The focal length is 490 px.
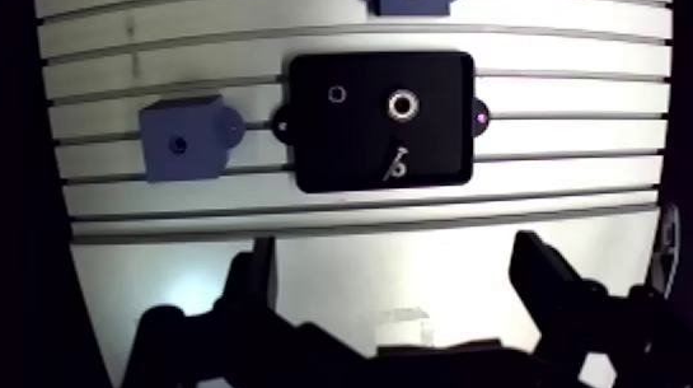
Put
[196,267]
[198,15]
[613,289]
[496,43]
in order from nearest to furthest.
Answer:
1. [198,15]
2. [496,43]
3. [196,267]
4. [613,289]

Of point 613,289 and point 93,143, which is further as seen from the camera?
point 613,289

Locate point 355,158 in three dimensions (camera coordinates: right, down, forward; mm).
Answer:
(10, -39, 536)

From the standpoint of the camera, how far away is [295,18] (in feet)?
1.616

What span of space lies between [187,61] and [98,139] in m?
0.146

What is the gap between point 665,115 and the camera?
1.860ft

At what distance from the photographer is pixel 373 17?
497mm

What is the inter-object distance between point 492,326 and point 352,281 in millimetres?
209

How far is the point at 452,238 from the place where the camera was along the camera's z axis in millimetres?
580

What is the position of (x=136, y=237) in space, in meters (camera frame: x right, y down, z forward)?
(-0.254, 0.053, 0.554)

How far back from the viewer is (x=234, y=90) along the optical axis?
0.513 m

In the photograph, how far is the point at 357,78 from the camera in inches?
20.01

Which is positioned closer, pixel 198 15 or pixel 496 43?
pixel 198 15

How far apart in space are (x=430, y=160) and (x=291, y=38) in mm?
204

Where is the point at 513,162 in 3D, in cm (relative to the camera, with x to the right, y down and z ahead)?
(20.1, -3.8, 56.3)

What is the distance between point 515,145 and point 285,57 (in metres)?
0.285

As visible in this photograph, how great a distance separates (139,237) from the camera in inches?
21.81

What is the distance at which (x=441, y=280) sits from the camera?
59.7cm

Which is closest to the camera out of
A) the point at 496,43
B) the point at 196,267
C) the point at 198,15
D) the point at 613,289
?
the point at 198,15

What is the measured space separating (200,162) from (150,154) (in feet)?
0.171

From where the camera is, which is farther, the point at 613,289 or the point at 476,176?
the point at 613,289

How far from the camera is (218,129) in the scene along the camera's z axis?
472 millimetres

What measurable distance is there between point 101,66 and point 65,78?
5.0 cm
